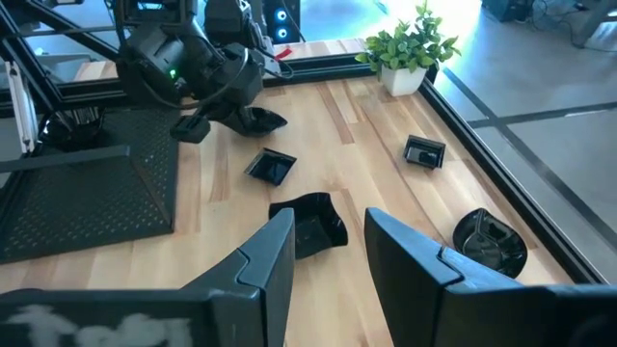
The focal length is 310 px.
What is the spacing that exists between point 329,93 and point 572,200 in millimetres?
1574

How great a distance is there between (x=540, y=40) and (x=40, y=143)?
3506 mm

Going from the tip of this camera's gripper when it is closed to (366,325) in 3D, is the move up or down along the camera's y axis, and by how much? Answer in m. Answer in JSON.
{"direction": "down", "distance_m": 0.153}

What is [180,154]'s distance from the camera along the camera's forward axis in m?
0.53

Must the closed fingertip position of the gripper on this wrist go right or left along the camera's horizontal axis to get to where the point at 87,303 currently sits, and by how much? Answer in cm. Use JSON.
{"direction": "left", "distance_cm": 3.4}

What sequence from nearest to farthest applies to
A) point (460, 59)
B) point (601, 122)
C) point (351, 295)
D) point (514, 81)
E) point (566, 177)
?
point (351, 295), point (566, 177), point (601, 122), point (514, 81), point (460, 59)

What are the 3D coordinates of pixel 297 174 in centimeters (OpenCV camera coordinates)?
(-1.5, 0.5, 49.7)

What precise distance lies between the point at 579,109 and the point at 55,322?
8.982ft

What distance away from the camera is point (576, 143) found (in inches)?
71.41

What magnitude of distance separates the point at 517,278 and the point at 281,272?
0.42m

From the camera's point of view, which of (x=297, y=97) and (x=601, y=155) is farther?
(x=601, y=155)

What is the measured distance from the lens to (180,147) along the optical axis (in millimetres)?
538

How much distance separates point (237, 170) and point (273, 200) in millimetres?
86

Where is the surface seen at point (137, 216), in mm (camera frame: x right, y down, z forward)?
(-239, 63, 439)

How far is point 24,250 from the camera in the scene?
1.311 feet

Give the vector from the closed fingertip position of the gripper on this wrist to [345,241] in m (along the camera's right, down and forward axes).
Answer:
(0.039, 0.071, 0.292)

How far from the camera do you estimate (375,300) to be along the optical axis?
1.204 feet

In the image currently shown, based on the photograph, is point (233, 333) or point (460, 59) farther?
point (460, 59)

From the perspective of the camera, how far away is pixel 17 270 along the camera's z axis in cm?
38.6

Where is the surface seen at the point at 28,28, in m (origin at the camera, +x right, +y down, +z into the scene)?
(-0.441, -0.226, 0.492)

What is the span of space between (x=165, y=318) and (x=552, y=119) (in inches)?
98.91

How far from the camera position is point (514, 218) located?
445 millimetres

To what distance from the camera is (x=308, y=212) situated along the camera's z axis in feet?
1.41

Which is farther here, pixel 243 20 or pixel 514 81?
pixel 514 81

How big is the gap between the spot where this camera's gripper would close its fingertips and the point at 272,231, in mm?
31

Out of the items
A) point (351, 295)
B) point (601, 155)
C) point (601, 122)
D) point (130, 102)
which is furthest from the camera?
point (601, 122)

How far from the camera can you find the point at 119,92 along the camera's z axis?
2.020ft
